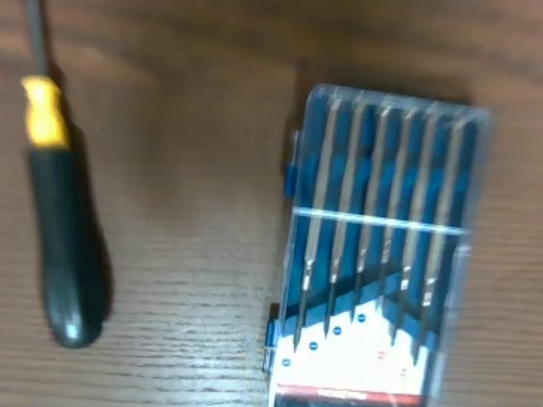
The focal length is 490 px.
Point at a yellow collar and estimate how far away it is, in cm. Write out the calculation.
Location: (46, 117)
Opposite edges: (42, 77), (48, 146)
Apparent size = √((48 - 42)² + (146 - 77)²) = 69 px
True size ≈ 2.5 cm
Distance from the camera = focal length · true size / apparent size = 490 · 2.5 / 69 = 17.8 cm
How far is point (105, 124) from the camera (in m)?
0.188
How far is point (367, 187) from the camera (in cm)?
19.8
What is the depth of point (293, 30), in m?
0.186
